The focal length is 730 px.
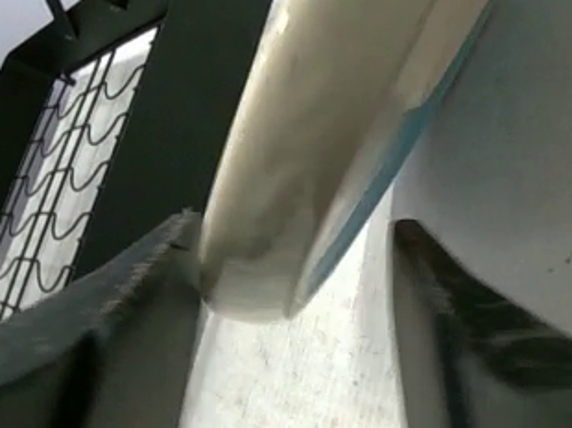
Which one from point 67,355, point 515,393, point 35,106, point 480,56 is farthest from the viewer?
point 35,106

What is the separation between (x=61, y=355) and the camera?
80 mm

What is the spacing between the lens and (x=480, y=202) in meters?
0.241

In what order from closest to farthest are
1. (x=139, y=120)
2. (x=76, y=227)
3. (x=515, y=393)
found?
(x=515, y=393) → (x=139, y=120) → (x=76, y=227)

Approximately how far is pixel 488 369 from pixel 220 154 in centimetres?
28.3

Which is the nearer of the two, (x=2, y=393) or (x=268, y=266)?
(x=2, y=393)

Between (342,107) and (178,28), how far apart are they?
25.3 centimetres

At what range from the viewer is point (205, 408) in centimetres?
32.6

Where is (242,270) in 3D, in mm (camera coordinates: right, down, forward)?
(-7, 9, 116)

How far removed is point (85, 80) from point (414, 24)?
56.5 cm

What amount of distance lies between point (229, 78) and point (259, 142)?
0.255 meters

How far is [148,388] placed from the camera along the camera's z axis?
0.364ft

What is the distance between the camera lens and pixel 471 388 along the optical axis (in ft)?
0.226

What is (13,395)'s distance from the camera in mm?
65

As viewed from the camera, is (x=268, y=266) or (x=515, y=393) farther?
(x=268, y=266)

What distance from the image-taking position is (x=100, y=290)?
0.103 meters

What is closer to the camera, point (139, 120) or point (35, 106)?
point (139, 120)

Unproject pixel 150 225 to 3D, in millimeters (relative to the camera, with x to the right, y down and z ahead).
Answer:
(-60, 5, 327)

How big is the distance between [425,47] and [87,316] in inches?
2.21

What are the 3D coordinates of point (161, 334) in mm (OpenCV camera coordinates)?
(-20, 19, 118)

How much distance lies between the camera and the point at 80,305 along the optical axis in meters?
0.097

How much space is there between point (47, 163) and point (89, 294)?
54.2cm

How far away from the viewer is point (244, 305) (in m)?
0.123
